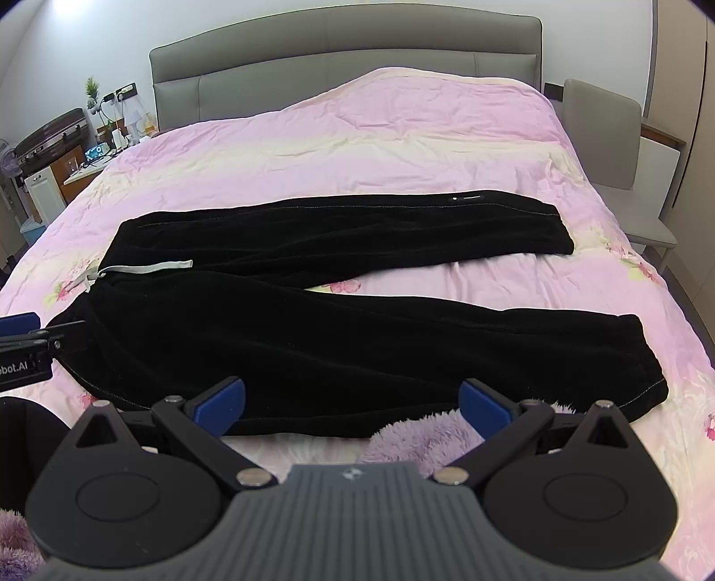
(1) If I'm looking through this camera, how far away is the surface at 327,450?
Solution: Roughly 307 mm from the viewpoint.
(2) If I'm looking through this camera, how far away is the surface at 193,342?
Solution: Roughly 394 mm from the viewpoint.
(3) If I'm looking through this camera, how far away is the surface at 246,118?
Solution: Roughly 1066 mm from the viewpoint.
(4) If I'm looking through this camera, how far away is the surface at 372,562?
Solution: Roughly 36 mm from the viewpoint.
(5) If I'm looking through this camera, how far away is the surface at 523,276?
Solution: Roughly 455 mm from the viewpoint.
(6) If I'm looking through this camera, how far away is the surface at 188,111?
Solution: Roughly 1283 mm from the viewpoint.
